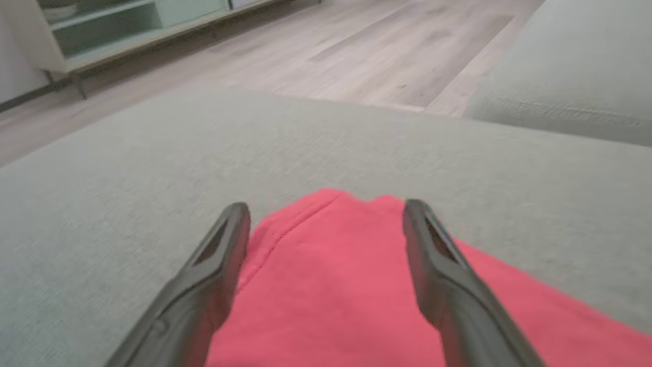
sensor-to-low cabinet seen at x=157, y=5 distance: 190 cm
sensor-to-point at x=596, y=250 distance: 20 cm
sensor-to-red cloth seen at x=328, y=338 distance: 15 cm
